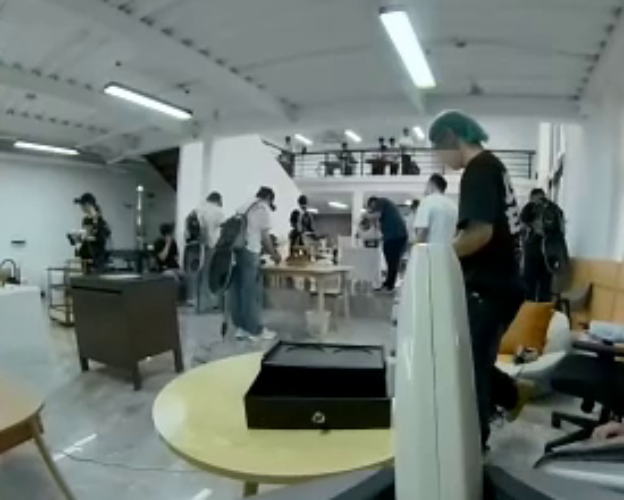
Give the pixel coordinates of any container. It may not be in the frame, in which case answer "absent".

(318, 387)

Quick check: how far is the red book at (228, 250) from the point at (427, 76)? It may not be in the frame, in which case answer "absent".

absent

